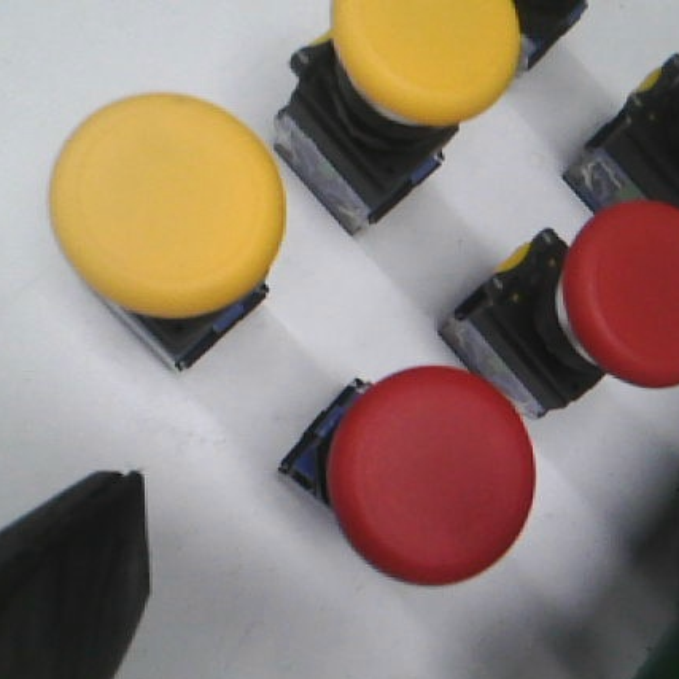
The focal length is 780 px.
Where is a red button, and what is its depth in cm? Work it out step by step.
Location: (433, 476)
Edge pixels: (430, 368), (430, 582)
Span in pixels = 582 − 368 = 214 px
Real span ≈ 3.7 cm
Distance from the camera = focal length × real span / span in pixels = 780 × 3.7 / 214 = 13.5 cm
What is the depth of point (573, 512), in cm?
22.6
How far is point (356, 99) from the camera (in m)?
0.161
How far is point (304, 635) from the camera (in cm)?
19.9
